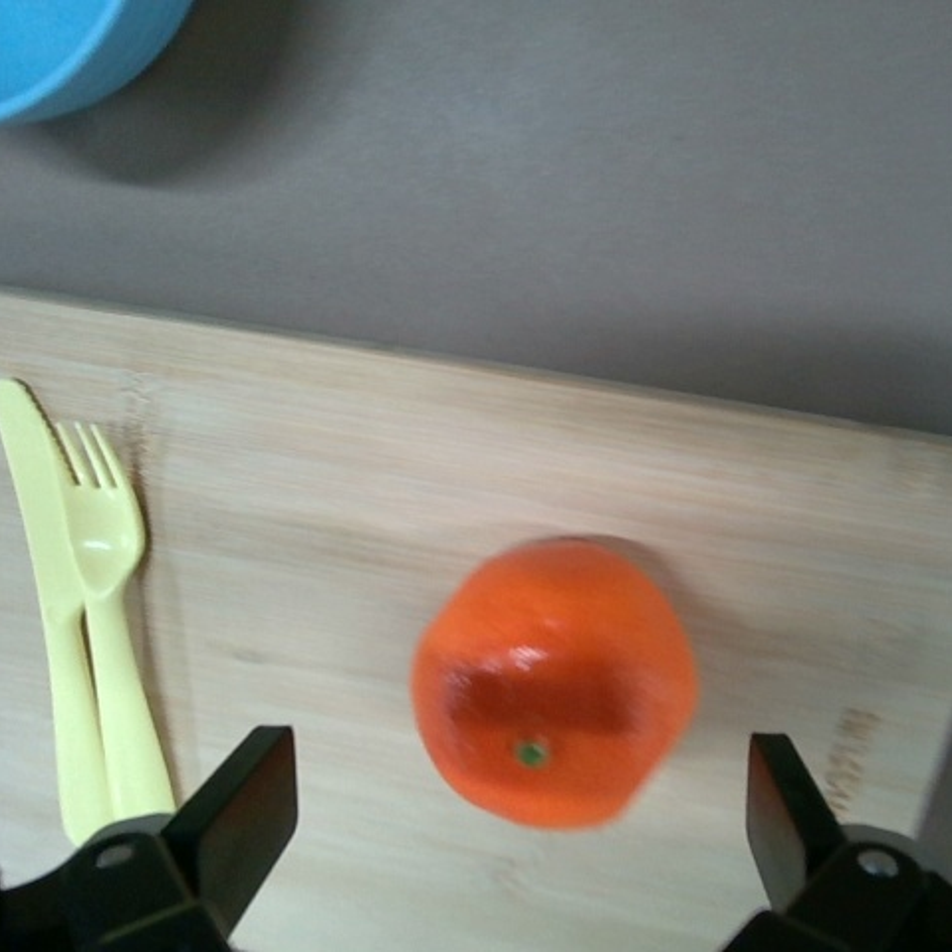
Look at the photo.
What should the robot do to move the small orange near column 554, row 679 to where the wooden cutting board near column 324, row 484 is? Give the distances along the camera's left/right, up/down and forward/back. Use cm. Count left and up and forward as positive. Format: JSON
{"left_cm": 7.1, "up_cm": 4.7, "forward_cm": 5.0}
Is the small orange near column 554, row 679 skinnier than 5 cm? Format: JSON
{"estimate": false}
